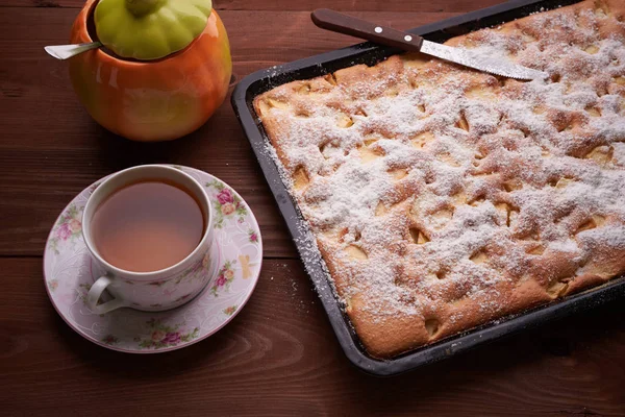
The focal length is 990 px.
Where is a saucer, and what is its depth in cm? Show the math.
Location: (156, 324)
Endpoints: (50, 297), (260, 260)
Span in pixels = sqrt((260 - 50)^2 + (297 - 260)^2) = 213 px
Real span ≈ 15.4 cm
Depth = focal length * real span / span in pixels = 990 * 15.4 / 213 = 71.6 cm
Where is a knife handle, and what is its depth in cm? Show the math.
Location: (366, 29)
Endpoints: (310, 15), (420, 45)
Span in pixels = sqrt((420 - 310)^2 + (45 - 15)^2) = 114 px
Real span ≈ 9.1 cm
Depth = focal length * real span / span in pixels = 990 * 9.1 / 114 = 79.0 cm
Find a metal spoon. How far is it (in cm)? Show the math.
Location: (70, 49)
Endpoints: (46, 51), (101, 45)
Span in pixels = sqrt((101 - 46)^2 + (51 - 45)^2) = 55 px
Real span ≈ 3.9 cm
Depth = focal length * real span / span in pixels = 990 * 3.9 / 55 = 70.2 cm
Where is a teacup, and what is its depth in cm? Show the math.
Location: (157, 280)
Endpoints: (144, 310), (159, 165)
Span in pixels = sqrt((159 - 144)^2 + (310 - 165)^2) = 146 px
Real span ≈ 10.0 cm
Depth = focal length * real span / span in pixels = 990 * 10.0 / 146 = 67.8 cm
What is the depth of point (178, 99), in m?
0.733
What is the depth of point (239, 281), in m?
0.718
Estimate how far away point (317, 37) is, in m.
0.855
